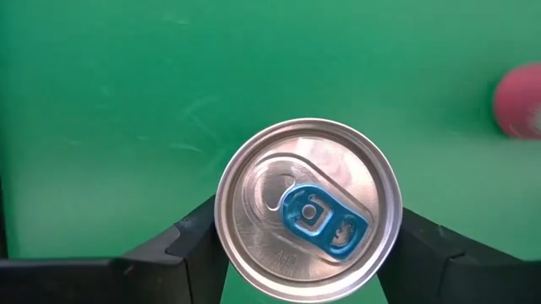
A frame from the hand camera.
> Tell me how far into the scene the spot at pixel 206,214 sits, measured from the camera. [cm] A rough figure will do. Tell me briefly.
Estimated at 8 centimeters.
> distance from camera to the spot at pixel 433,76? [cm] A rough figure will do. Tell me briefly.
Depth: 23 centimeters.
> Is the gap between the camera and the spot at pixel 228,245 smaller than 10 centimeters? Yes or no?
yes
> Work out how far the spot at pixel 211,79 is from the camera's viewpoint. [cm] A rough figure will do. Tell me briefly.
The spot at pixel 211,79 sits about 22 centimeters away.
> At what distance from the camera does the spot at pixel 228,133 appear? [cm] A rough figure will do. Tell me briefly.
That's 22 centimeters.
